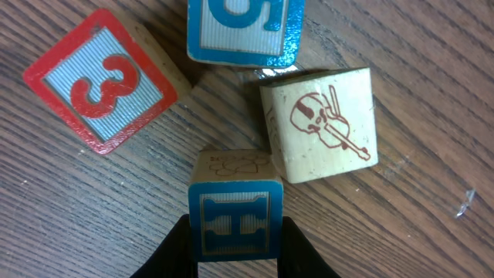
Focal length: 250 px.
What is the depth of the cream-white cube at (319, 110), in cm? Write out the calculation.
True span ≈ 3.1 cm
Edges: (313, 74), (332, 175)
Span in the image = sqrt((332 - 313)^2 + (175 - 74)^2) = 103 px
Distance = focal length * true span / span in the image = 250 * 3.1 / 103 = 7.5 cm
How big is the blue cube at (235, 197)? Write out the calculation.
True span ≈ 4.0 cm
Edges: (234, 151), (238, 260)
Span in the image = sqrt((238 - 234)^2 + (260 - 151)^2) = 109 px
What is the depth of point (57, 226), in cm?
10.9
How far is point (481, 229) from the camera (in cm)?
12.9
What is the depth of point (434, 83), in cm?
10.6
